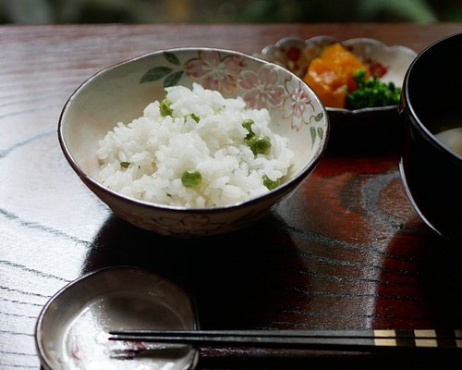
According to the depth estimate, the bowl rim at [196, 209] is 39.2 cm from the camera.
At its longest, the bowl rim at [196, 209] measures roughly 11.9 cm.
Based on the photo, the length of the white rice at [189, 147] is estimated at 9.2 cm.
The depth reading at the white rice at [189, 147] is 42.8 cm.
